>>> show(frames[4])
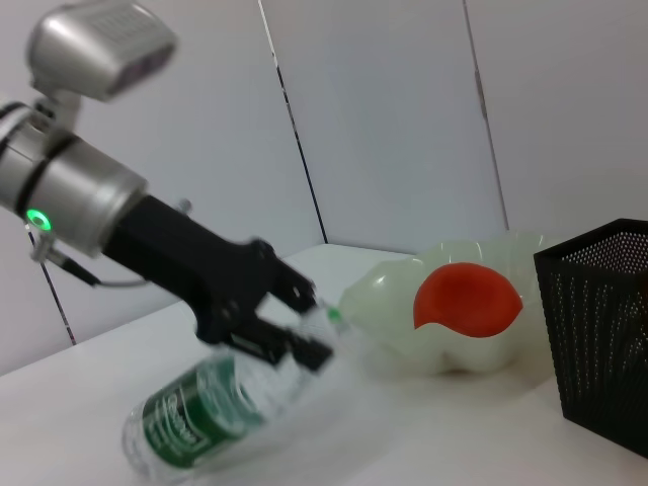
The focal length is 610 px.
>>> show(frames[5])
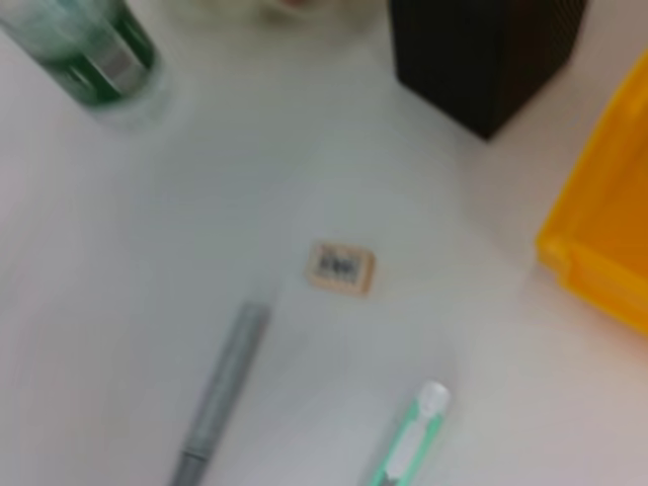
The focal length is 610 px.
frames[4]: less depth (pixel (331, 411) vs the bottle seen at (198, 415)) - the bottle seen at (198, 415)
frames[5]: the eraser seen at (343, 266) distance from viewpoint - 31.9 centimetres
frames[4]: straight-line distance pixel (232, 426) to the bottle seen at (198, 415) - 2.2 centimetres
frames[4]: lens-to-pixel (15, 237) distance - 78.9 centimetres
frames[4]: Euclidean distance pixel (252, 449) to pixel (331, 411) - 6.4 centimetres
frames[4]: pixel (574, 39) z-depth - 50.1 centimetres
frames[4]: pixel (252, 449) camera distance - 44.4 centimetres
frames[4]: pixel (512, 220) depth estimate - 63.3 centimetres
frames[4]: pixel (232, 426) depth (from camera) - 37.5 centimetres
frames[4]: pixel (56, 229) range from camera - 33.5 centimetres
